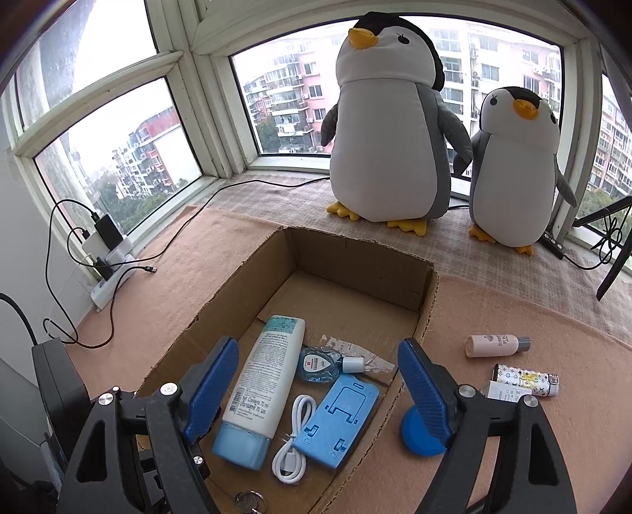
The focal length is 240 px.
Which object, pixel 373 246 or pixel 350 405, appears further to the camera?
pixel 373 246

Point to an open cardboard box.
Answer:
(424, 312)

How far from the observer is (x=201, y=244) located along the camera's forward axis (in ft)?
1.25

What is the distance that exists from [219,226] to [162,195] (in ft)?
0.79

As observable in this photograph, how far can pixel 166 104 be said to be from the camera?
0.39 meters

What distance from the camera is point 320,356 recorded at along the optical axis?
19.6cm

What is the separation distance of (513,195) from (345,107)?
0.23 meters

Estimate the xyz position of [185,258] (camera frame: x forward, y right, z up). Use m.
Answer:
(0.364, -0.220, 0.026)

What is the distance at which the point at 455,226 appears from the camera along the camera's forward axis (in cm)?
30.7

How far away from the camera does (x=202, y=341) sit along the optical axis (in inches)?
7.98

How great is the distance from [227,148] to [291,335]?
510 millimetres

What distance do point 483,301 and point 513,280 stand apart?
65mm

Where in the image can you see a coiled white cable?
(290, 465)

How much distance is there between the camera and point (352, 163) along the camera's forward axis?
0.949 ft

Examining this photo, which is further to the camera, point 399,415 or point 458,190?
point 458,190

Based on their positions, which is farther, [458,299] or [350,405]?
[458,299]

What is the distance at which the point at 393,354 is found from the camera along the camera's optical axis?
199 mm

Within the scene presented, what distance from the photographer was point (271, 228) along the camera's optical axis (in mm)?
367

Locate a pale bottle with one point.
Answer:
(496, 345)

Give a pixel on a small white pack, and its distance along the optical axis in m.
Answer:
[506,392], 0.136 m

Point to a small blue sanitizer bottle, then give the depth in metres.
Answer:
[320,366], 0.190 metres

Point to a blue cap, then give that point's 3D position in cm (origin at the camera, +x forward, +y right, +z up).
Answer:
(242, 446), at (13.8, -5.4, -12.4)

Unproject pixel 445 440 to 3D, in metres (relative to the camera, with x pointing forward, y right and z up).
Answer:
(0.054, 0.039, -0.051)
